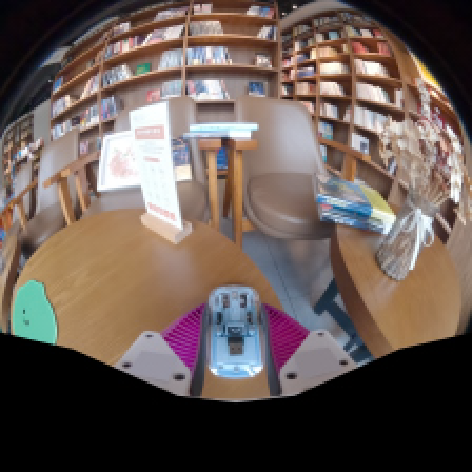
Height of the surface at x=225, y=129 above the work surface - 13 centimeters.
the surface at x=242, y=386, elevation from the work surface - 0 centimeters.
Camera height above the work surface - 20 centimeters.
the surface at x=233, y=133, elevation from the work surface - 12 centimeters.
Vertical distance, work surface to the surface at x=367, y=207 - 5 centimeters.
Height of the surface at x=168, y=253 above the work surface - 0 centimeters.
